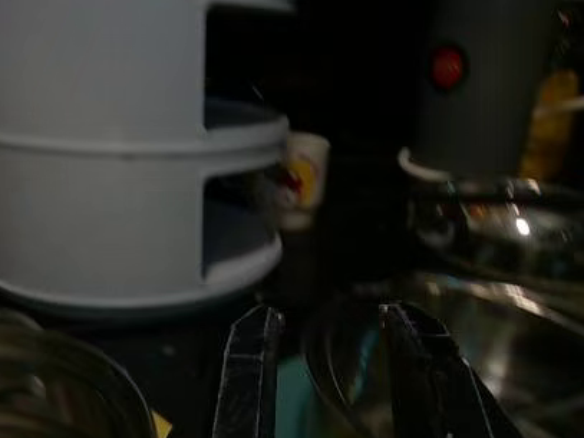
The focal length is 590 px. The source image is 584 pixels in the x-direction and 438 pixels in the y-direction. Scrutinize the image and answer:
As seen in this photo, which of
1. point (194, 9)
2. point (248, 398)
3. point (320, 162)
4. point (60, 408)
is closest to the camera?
point (248, 398)

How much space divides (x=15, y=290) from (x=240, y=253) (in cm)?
15.7

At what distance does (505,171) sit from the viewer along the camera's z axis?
599 mm

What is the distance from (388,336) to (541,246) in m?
0.366

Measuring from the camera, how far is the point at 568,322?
24.3cm

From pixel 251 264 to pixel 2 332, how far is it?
0.696 ft

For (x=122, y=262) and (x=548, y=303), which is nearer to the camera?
(x=548, y=303)

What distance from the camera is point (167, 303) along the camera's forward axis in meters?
0.370

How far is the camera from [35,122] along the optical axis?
1.095 ft

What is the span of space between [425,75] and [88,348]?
1.518 ft

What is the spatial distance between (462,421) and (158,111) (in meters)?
0.294

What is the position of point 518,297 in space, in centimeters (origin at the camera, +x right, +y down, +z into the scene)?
(9.9, 3.5, 25.5)

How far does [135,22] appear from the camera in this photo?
1.053ft

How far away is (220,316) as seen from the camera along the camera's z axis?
388 mm

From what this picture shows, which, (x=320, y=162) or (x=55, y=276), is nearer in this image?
(x=55, y=276)

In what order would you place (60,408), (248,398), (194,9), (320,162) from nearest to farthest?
(248,398)
(60,408)
(194,9)
(320,162)

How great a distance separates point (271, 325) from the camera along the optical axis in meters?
0.097

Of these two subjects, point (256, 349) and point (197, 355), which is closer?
point (256, 349)

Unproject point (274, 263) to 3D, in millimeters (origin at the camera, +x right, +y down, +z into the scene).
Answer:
(-14, 34, 451)

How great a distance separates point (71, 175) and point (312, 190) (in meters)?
0.259

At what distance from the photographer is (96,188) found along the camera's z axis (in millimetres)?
342

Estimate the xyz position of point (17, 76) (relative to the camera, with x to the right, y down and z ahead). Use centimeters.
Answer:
(-15.3, -7.9, 33.0)

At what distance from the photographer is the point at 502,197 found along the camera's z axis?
0.429 m
